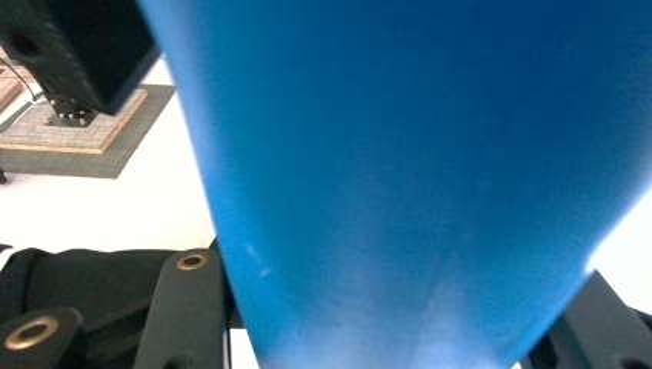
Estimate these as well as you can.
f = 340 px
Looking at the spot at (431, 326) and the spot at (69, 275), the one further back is the spot at (69, 275).
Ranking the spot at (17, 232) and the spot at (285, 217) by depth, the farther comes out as the spot at (17, 232).
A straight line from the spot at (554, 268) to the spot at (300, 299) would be 1.7 inches long.
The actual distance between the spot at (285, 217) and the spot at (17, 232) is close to 51.1 inches.
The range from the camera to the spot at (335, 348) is 2.8 inches.
